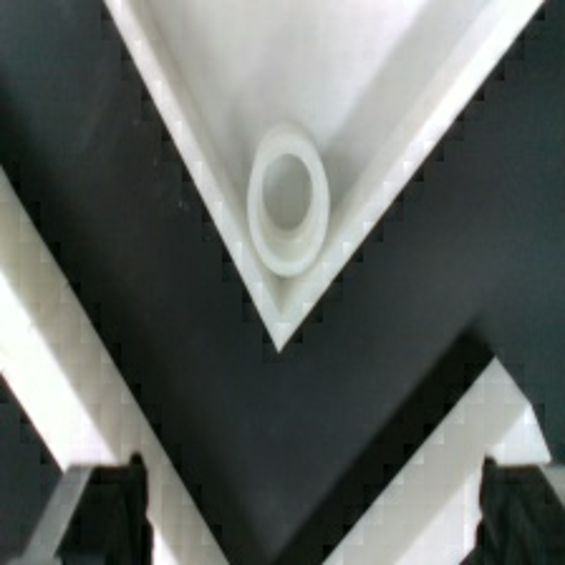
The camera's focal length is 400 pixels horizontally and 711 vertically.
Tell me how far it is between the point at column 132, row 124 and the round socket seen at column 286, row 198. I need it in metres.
Roughly 0.070 metres.
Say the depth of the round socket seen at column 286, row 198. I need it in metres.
Roughly 0.180 metres.
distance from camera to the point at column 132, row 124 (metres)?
Roughly 0.177 metres.
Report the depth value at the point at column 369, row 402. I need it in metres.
Roughly 0.205 metres.
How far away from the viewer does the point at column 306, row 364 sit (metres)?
Roughly 0.200 metres.
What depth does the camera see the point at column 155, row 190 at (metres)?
Roughly 0.182 metres.
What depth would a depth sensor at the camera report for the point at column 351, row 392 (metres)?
Roughly 0.204 metres.
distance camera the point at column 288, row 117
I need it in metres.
Roughly 0.178 metres.
